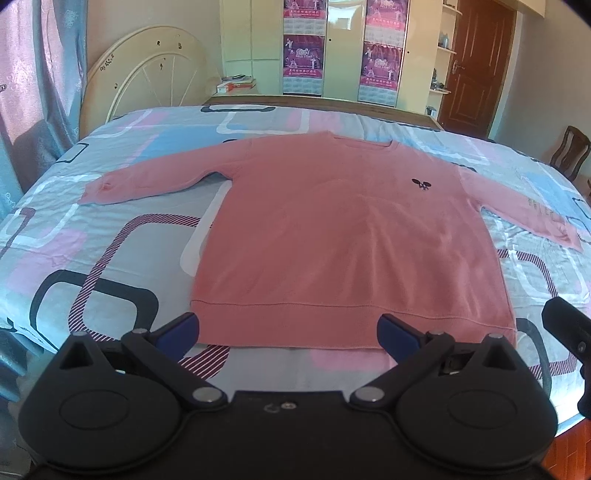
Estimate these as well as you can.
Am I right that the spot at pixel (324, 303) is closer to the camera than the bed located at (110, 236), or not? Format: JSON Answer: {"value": true}
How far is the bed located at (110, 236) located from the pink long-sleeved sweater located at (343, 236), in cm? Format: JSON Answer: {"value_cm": 39.1}
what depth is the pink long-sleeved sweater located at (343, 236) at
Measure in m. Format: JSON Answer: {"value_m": 0.401}
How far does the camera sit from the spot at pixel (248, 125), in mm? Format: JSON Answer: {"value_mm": 711}
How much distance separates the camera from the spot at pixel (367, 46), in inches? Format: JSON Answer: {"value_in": 79.2}
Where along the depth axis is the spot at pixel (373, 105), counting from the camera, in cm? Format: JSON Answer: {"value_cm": 207.9}
